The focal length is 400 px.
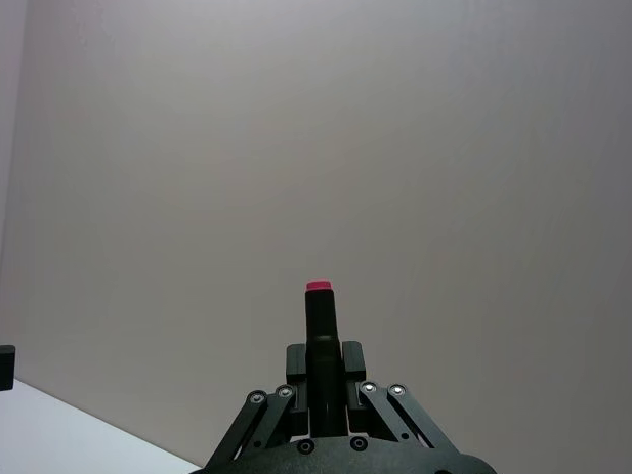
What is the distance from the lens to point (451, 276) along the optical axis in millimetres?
393

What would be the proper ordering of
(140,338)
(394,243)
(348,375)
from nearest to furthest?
(348,375) < (394,243) < (140,338)

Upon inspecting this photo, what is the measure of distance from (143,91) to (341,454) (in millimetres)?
598

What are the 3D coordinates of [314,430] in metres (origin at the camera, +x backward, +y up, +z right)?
(-0.128, -0.061, 0.000)

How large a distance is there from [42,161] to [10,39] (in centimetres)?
19.1

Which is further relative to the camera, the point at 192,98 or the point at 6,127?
the point at 6,127

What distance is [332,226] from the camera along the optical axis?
1.485 feet

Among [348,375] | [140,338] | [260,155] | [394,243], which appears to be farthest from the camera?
[140,338]

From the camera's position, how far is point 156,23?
0.563 metres

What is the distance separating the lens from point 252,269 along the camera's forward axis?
0.499 meters

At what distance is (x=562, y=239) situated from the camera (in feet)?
1.150

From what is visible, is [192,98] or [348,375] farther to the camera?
[192,98]

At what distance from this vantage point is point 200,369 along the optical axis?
532 mm

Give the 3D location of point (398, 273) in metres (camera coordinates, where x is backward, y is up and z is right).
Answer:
(-0.417, -0.038, 0.085)

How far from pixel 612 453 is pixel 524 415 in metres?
0.065

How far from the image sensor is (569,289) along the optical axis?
13.67 inches

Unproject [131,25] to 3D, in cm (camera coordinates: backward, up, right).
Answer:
(-58.1, 31.0, -26.9)

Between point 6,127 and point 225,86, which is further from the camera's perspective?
point 6,127

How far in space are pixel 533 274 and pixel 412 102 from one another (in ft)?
0.670

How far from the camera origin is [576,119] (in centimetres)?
34.8

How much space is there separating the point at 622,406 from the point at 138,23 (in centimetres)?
72.0

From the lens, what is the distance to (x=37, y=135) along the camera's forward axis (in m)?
0.673

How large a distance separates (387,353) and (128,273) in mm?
390
